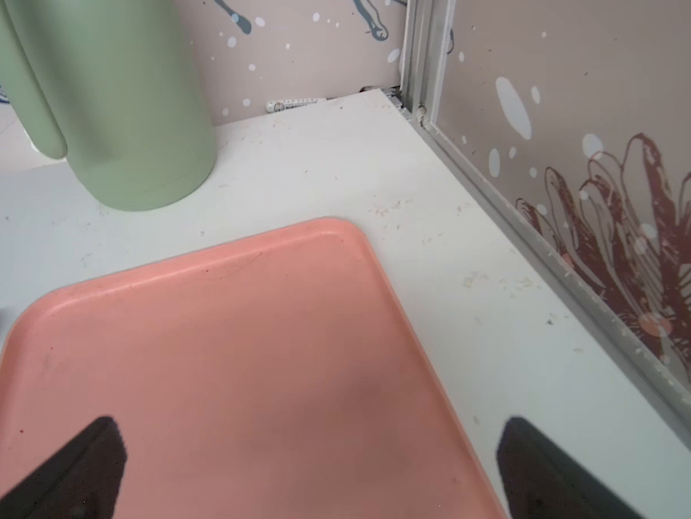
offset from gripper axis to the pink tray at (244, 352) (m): 0.05 left, 0.11 down
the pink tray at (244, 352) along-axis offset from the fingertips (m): 0.14
